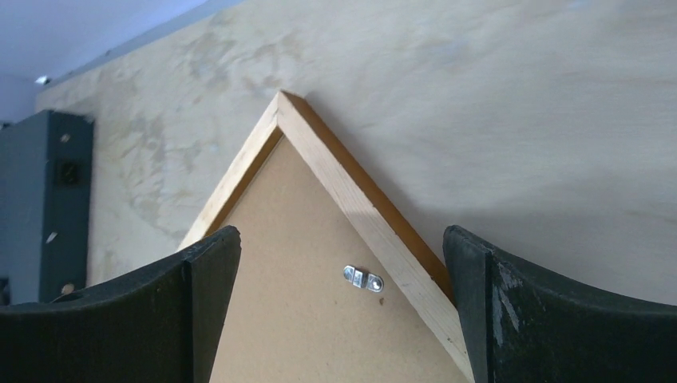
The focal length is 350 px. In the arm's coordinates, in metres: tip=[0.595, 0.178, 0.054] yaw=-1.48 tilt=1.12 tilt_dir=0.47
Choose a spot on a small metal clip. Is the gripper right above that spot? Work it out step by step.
Small metal clip: at (362, 279)
Spot straight below the gripper: (367, 232)
Offset right in the picture ≈ -0.009 m
Offset up in the picture ≈ -0.024 m
Picture right, in the arm's axes = (cos(yaw), sin(yaw)) = (cos(-1.48), sin(-1.48)) = (0.091, -0.996)
Picture up, in the arm's axes = (-sin(yaw), cos(yaw)) = (0.996, 0.091)
Move = offset right × picture right + offset up × picture up = -0.009 × (0.091, -0.996) + (-0.024) × (0.996, 0.091) = (-0.025, 0.007) m
Goal = tip + move = (0.595, 0.178) + (-0.025, 0.007) = (0.570, 0.185) m
Length of the move = √((-0.025)² + 0.007²) = 0.026 m
Lined up (within 0.02 m)? 0.026 ≥ 0.02, so no
